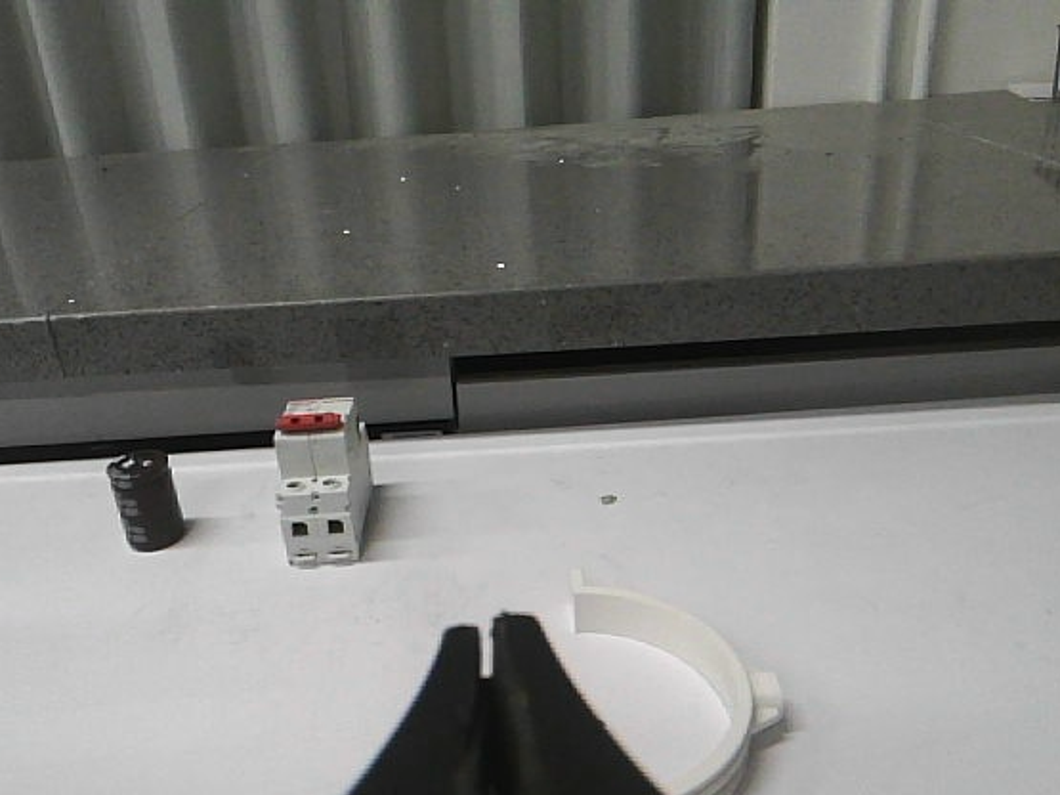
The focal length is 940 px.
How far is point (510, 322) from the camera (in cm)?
54.1
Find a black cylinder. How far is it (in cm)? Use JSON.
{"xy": [148, 501], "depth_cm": 48.3}
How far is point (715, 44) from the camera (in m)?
1.03
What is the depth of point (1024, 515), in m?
0.47
